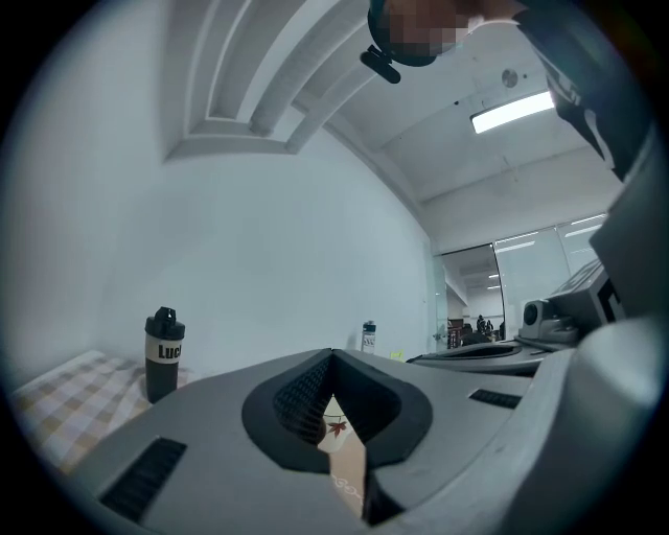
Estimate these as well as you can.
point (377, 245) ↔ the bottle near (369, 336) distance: 0.69 m
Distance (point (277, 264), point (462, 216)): 3.10 m
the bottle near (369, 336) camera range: 0.79 m
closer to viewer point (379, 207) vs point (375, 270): point (375, 270)
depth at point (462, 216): 2.27 m
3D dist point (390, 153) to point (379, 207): 1.44 m
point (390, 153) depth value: 2.01 m
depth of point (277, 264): 0.64 m
